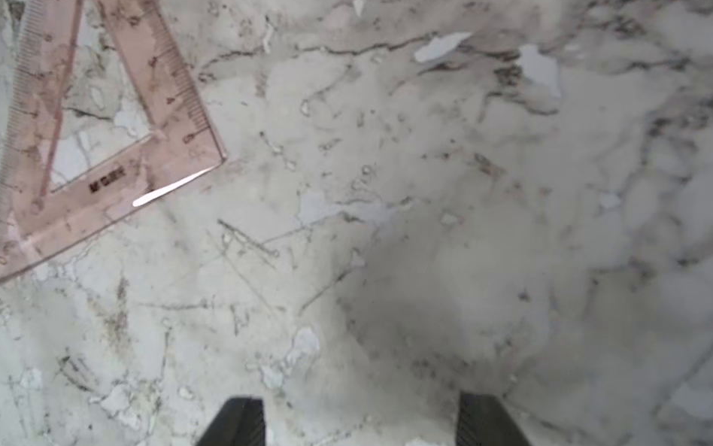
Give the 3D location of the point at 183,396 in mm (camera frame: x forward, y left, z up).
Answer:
(141, 46, -42)

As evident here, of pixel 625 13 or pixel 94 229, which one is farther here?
pixel 94 229

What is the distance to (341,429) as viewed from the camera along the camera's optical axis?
132 mm

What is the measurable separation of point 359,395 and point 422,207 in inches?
1.81

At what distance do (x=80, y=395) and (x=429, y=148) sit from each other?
11.8cm

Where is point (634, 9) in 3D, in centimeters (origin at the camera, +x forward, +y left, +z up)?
(9.5, -5.4, 3.9)

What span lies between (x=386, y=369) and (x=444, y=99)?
0.060m

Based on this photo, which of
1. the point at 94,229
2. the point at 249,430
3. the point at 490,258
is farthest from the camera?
the point at 94,229

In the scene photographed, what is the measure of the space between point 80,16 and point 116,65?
0.015 m

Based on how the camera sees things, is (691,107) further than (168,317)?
No

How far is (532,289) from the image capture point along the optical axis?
0.113 meters

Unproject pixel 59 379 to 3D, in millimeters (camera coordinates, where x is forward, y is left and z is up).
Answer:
(150, 85, -40)

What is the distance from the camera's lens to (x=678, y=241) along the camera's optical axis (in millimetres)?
104

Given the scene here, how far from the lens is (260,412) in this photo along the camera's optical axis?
4.08 inches

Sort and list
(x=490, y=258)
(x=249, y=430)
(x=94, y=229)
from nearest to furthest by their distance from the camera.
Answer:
(x=249, y=430) → (x=490, y=258) → (x=94, y=229)

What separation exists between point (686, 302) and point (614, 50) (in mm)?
50

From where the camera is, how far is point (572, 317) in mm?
113

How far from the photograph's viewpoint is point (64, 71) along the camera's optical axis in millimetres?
127

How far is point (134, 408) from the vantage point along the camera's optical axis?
146 mm

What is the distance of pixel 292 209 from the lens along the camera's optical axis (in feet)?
0.398

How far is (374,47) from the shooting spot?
0.108m

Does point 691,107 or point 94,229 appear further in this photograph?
point 94,229

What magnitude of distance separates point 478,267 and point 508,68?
1.60 inches
